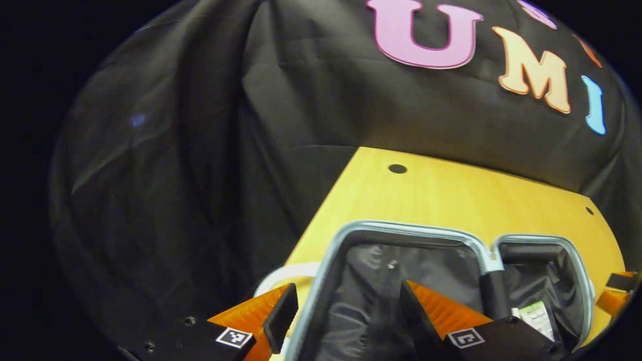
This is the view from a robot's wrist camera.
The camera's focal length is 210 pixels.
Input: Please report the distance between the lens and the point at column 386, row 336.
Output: 6.0 inches
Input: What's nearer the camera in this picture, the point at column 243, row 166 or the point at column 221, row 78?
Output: the point at column 221, row 78
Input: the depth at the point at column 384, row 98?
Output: 21.4 inches
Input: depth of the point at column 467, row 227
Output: 13.0 inches
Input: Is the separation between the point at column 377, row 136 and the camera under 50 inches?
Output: yes
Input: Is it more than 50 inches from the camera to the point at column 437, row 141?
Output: no
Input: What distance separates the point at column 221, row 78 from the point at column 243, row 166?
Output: 13.2 inches
